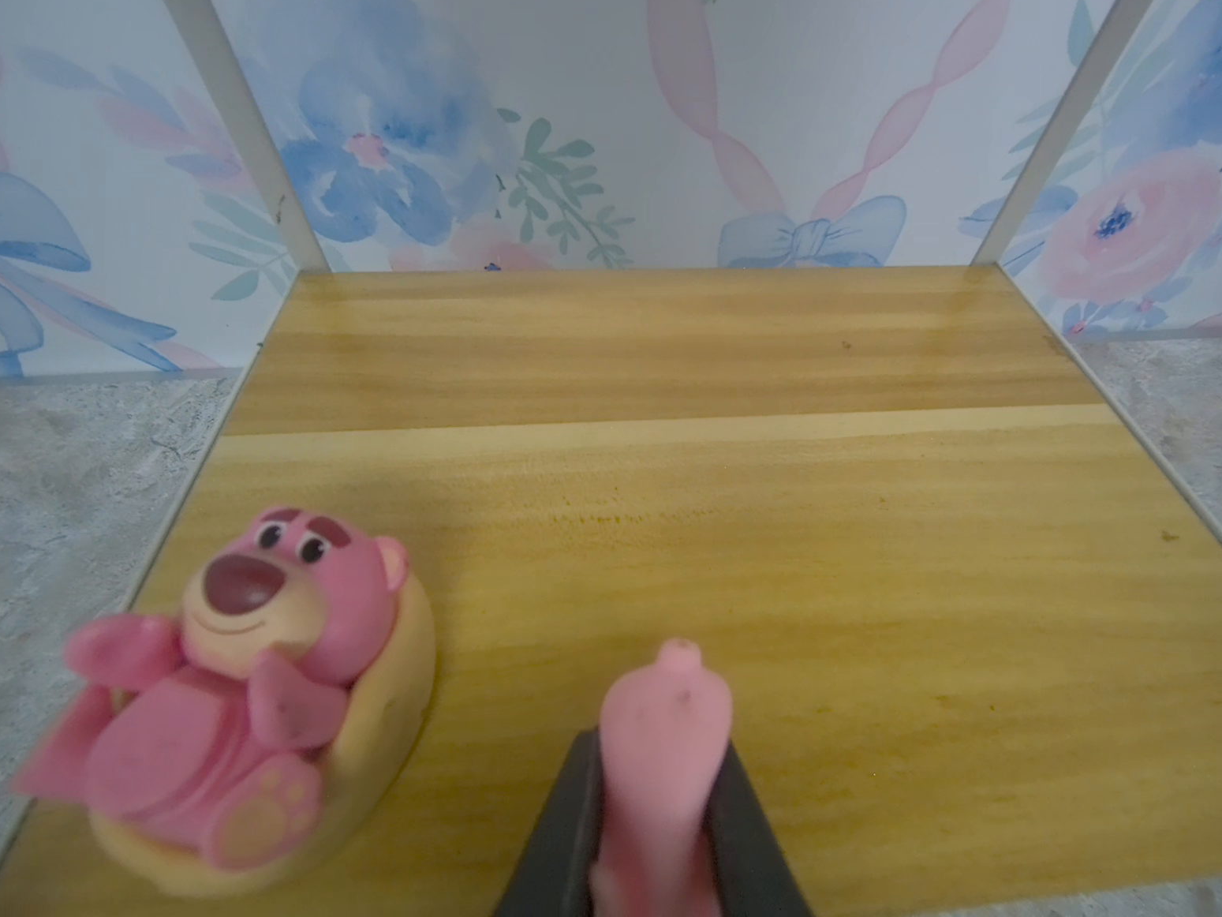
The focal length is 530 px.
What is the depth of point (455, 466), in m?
0.15
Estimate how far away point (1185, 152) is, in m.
0.39
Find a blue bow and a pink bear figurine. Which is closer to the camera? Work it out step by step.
Blue bow: pixel (764, 241), depth ≈ 40.2 cm
Pink bear figurine: pixel (196, 767), depth ≈ 8.1 cm
Comparison: 8.1 < 40.2
Closer to the camera: pink bear figurine
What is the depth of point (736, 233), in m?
0.40
